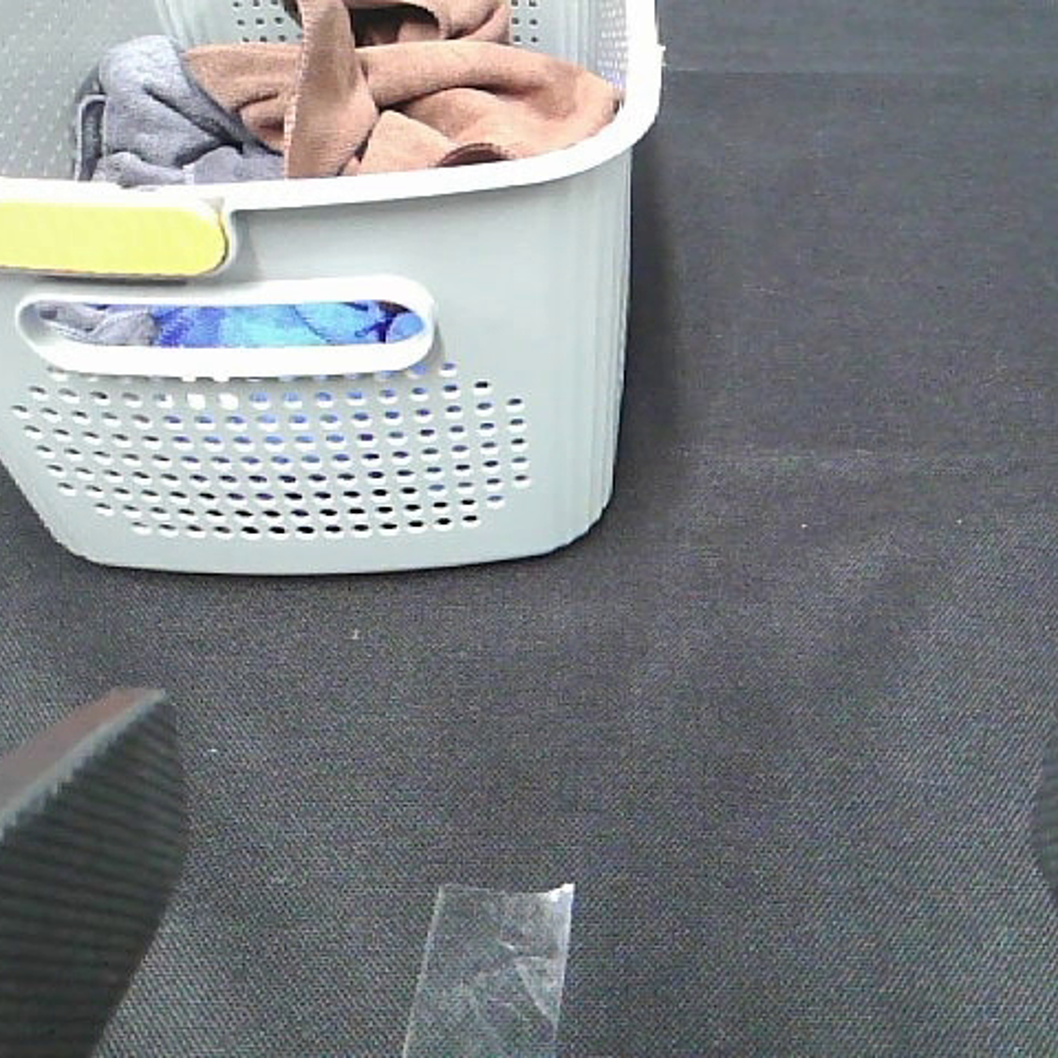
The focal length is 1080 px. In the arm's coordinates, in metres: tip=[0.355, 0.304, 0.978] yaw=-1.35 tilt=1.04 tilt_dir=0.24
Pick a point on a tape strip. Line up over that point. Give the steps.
Tape strip: pixel (490, 970)
Where the gripper would land: below the image
Offset right in the image ≈ -0.040 m
Offset up in the image ≈ 0.045 m
Image right, in the arm's axes = (cos(yaw), sin(yaw)) = (cos(-1.35), sin(-1.35)) = (0.219, -0.976)
Image up, in the arm's axes = (-sin(yaw), cos(yaw)) = (0.976, 0.219)
Move = offset right · image right + offset up · image up = -0.040 · (0.219, -0.976) + 0.045 · (0.976, 0.219) = (0.035, 0.049) m
Target = tip + move = (0.355, 0.304) + (0.035, 0.049) = (0.390, 0.353) m
Distance to move = √(0.035² + 0.049²) = 0.060 m
Already lined up (within 0.02 m)? 0.060 ≥ 0.02, so no
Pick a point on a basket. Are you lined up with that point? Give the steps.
Basket: pixel (331, 439)
Where the gripper would land: below the image
Offset right in the image ≈ -0.097 m
Offset up in the image ≈ 0.193 m
Image right, in the arm's axes = (cos(yaw), sin(yaw)) = (cos(-1.35), sin(-1.35)) = (0.219, -0.976)
Image up, in the arm's axes = (-sin(yaw), cos(yaw)) = (0.976, 0.219)
Move = offset right · image right + offset up · image up = -0.097 · (0.219, -0.976) + 0.193 · (0.976, 0.219) = (0.167, 0.137) m
Target = tip + move = (0.355, 0.304) + (0.167, 0.137) = (0.522, 0.441) m
Distance to move = √(0.167² + 0.137²) = 0.216 m
Lined up (within 0.02 m)? 0.216 ≥ 0.02, so no
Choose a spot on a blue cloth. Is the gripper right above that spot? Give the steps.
Blue cloth: pixel (265, 325)
Where the gripper would land: below the image
Offset right in the image ≈ -0.129 m
Offset up in the image ≈ 0.248 m
Image right, in the arm's axes = (cos(yaw), sin(yaw)) = (cos(-1.35), sin(-1.35)) = (0.219, -0.976)
Image up, in the arm's axes = (-sin(yaw), cos(yaw)) = (0.976, 0.219)
Move = offset right · image right + offset up · image up = -0.129 · (0.219, -0.976) + 0.248 · (0.976, 0.219) = (0.214, 0.180) m
Target = tip + move = (0.355, 0.304) + (0.214, 0.180) = (0.569, 0.484) m
Distance to move = √(0.214² + 0.180²) = 0.280 m
Lined up (within 0.02 m)? 0.280 ≥ 0.02, so no
